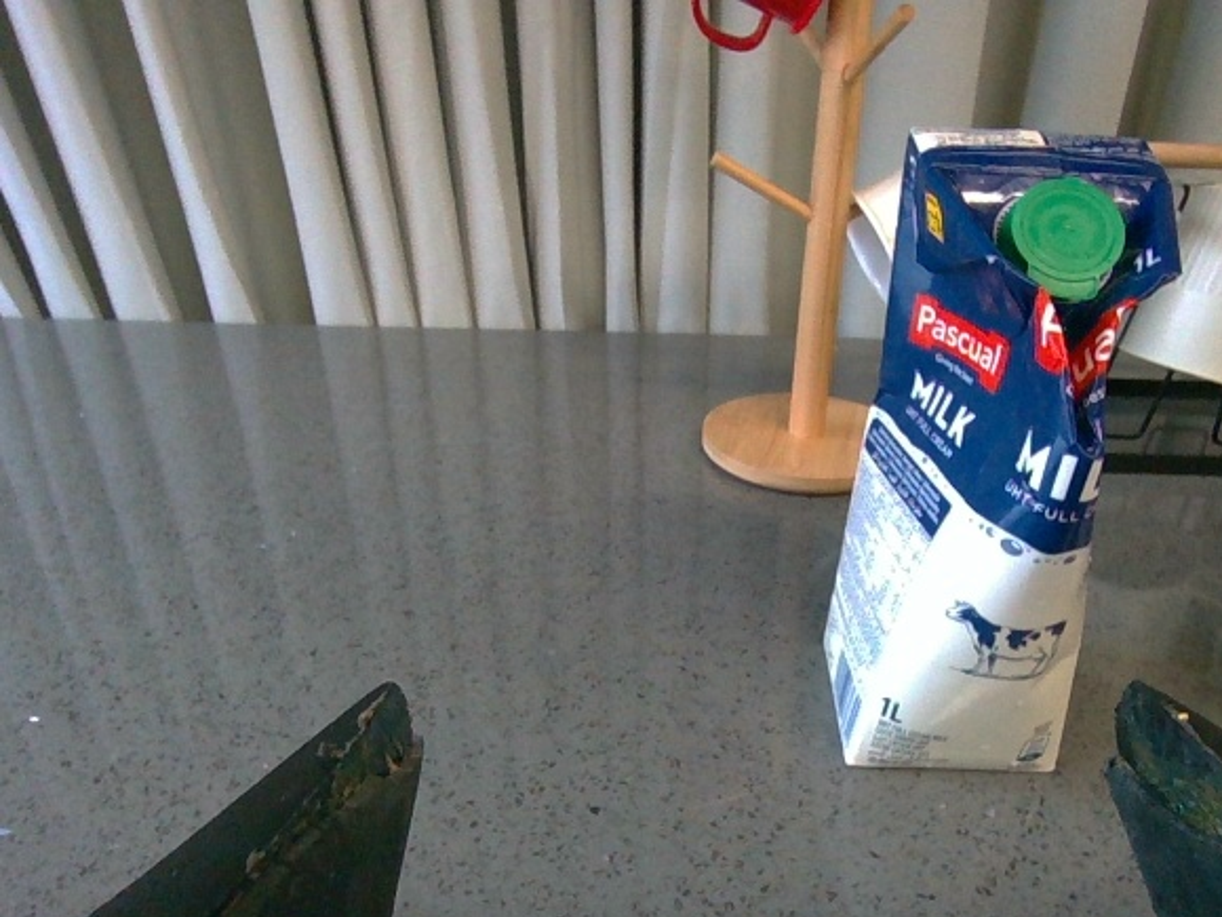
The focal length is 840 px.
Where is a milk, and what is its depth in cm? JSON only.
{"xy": [980, 485], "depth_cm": 23.4}
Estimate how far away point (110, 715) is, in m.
0.31
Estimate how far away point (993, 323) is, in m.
0.23
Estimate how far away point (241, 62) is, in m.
0.64
